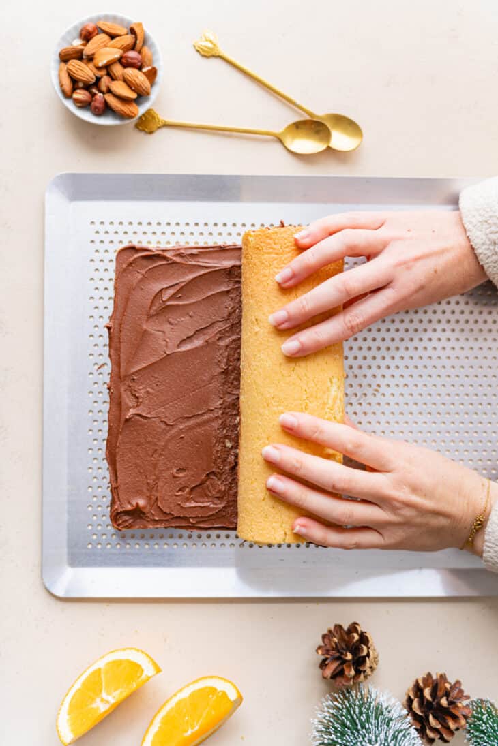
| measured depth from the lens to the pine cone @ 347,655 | 31.6 inches |
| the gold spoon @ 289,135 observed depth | 32.7 inches |
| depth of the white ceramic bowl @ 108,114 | 32.0 inches |
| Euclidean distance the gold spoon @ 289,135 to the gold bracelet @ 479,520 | 13.5 inches |
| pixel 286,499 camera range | 29.2 inches |
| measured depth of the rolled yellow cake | 29.2 inches |
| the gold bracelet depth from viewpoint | 30.7 inches |
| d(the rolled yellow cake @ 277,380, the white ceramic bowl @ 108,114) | 10.3 inches |
